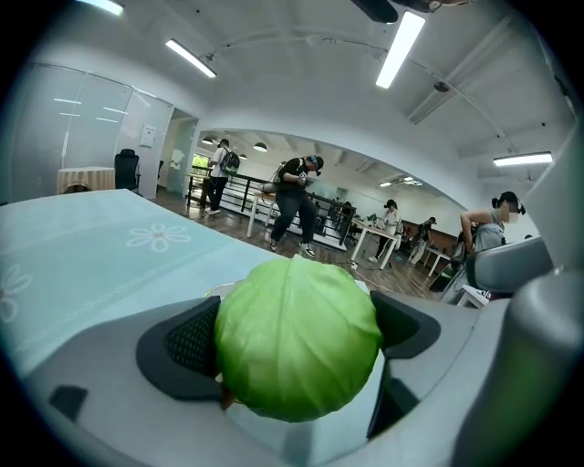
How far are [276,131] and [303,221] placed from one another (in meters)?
2.179

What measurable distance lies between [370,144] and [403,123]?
1013mm

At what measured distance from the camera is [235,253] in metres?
0.316

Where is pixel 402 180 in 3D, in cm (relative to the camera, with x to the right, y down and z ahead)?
(399.3, -184.2, 409.0)

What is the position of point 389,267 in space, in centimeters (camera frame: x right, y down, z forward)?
(211.2, 82.0, 263.1)

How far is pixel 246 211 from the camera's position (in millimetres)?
3313

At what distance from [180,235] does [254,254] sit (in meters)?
0.203

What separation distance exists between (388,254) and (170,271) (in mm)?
3011

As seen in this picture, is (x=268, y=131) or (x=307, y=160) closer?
(x=307, y=160)

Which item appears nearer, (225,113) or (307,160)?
(307,160)

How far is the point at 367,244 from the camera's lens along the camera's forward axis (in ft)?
13.055

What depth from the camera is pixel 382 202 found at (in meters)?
4.595

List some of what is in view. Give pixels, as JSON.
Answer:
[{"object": "round green cabbage", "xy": [297, 337]}]

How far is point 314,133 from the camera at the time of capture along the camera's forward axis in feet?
8.041

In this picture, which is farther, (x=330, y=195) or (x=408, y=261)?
(x=330, y=195)

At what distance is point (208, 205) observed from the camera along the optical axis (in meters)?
3.168

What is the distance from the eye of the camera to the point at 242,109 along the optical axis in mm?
2562

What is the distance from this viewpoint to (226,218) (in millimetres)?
2672
